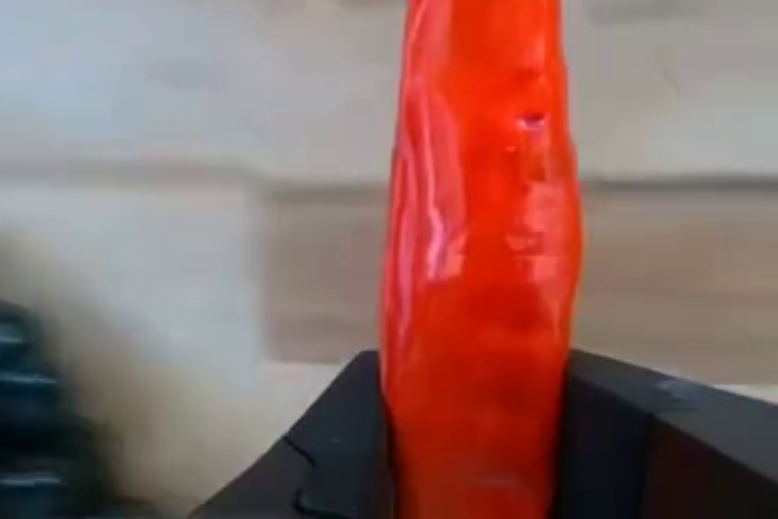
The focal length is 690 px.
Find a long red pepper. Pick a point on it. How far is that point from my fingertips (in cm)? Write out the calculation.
Where the fingertips would meet: at (450, 376), depth ≈ 10.9 cm
Long red pepper: at (485, 224), depth ≈ 7.9 cm
Forward = object depth − fingertip depth = 7.9 − 10.9 = -3.0 cm
Right of the fingertips ≈ 0.1 cm
Down from the fingertips ≈ -2.2 cm
Straight-line distance = √(forward² + right² + down²) = √((-3.0)² + 0.1² + (-2.2)²) = 3.7 cm
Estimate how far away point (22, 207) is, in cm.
15.4
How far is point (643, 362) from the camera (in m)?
0.147
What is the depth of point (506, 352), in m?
0.080
